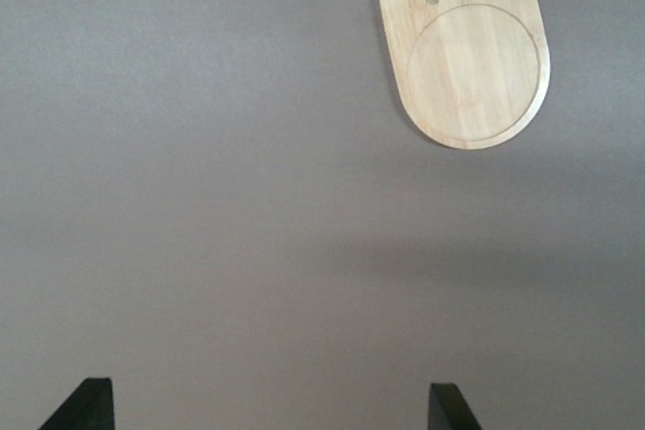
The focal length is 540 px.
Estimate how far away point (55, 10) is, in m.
0.494
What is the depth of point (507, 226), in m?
0.520
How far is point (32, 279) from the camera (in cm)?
54.6
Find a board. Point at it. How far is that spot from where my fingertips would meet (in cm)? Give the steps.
Where the fingertips would meet: at (271, 411), depth ~ 16.4 cm
Board: at (468, 54), depth ~ 48.2 cm
Ahead = object depth - fingertip depth = 48.2 - 16.4 = 31.8 cm
Right of the fingertips ~ 15.8 cm
Down from the fingertips ~ -20.1 cm
Distance = sqrt(ahead**2 + right**2 + down**2) = sqrt(31.8**2 + 15.8**2 + (-20.1)**2) = 40.8 cm
